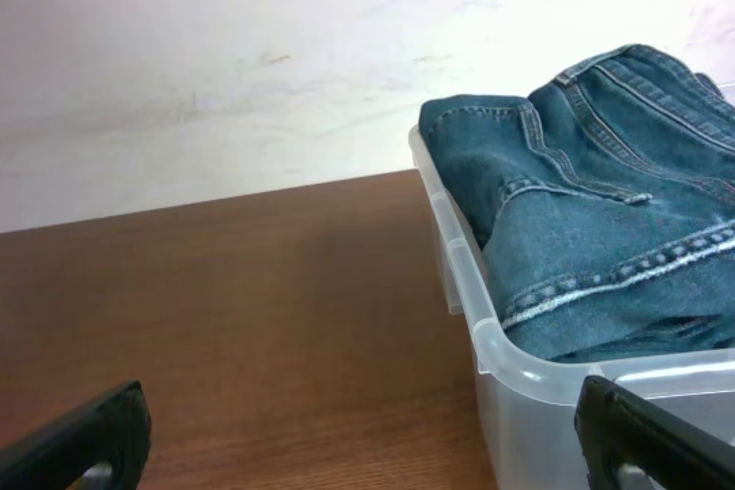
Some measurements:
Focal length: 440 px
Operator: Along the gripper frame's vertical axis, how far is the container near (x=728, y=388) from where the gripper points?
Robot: down by 3.4 cm
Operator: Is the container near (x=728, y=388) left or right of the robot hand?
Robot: right
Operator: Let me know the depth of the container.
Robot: 14.6 cm
